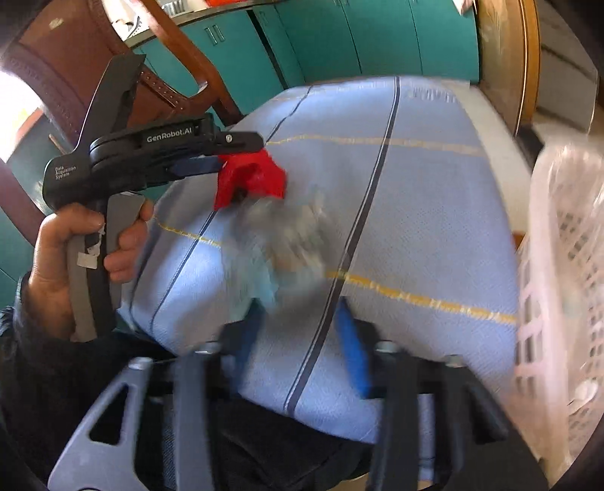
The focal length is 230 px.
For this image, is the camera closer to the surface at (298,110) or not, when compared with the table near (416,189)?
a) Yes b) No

b

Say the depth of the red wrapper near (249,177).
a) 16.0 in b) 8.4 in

b

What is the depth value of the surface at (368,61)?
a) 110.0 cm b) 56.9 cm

a

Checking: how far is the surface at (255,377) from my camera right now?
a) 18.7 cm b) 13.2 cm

b

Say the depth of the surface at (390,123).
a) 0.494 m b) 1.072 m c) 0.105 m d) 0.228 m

d

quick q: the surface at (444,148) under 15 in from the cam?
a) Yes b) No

a

